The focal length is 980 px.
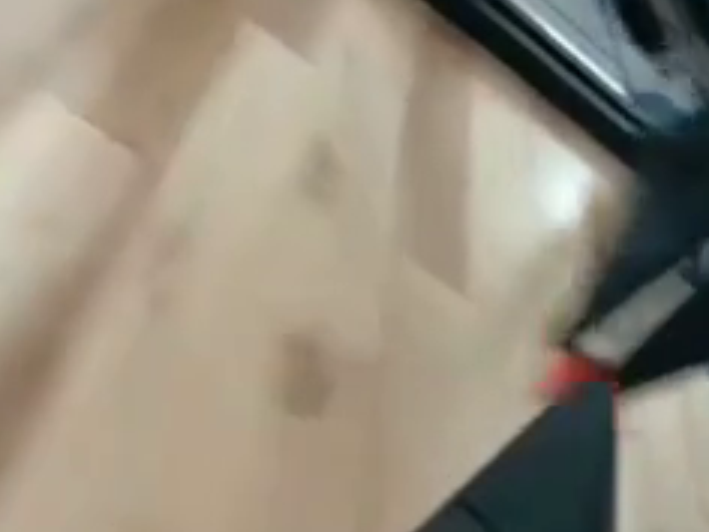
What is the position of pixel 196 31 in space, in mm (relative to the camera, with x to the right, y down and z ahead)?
(-62, -97, 428)

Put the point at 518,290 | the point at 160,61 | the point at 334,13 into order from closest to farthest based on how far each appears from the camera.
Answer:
the point at 160,61, the point at 518,290, the point at 334,13

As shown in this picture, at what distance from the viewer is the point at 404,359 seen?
0.357 m

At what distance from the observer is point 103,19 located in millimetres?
389

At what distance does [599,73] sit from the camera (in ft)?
2.374

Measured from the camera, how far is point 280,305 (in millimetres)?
336

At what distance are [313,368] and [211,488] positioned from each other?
67 millimetres

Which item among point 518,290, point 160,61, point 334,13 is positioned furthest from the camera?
point 334,13

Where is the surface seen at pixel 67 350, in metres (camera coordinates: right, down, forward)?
(-0.069, 0.021, 0.271)

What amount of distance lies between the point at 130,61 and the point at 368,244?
108 millimetres

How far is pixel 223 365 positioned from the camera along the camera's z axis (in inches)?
11.81

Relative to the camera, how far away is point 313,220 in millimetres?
383

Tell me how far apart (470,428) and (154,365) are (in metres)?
0.119

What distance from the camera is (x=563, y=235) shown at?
53.1 centimetres

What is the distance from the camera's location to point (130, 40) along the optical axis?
0.391m

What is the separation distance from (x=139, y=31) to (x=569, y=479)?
13.97 inches

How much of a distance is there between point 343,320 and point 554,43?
1.373ft

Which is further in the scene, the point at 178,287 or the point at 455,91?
the point at 455,91

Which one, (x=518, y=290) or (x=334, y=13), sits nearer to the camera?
(x=518, y=290)

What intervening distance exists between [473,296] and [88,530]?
0.218 metres

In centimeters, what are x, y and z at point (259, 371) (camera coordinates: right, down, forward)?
(-2.6, 3.1, 30.8)

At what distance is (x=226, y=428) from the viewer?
11.16 inches
